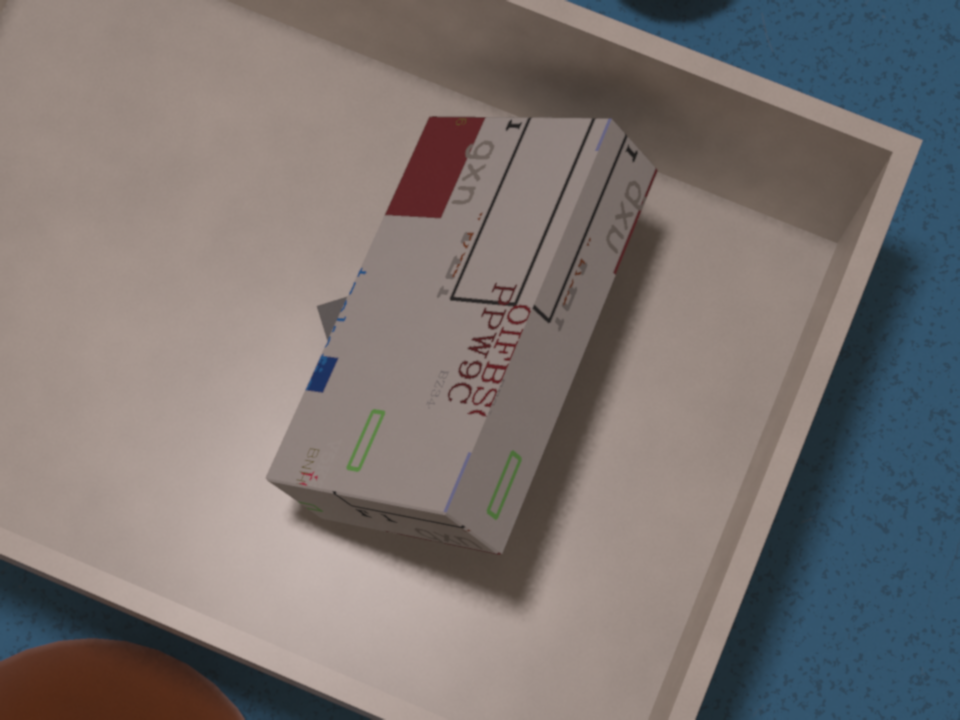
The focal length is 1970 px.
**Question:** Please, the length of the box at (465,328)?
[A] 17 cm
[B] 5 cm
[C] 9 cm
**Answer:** A

